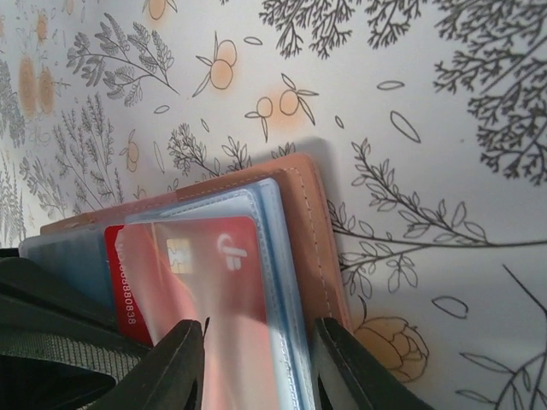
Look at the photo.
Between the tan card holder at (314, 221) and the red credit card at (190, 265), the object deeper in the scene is the red credit card.
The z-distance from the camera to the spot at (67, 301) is 4.9 in.
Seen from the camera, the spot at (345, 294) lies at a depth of 3.7 in.
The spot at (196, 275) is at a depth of 4.5 in.
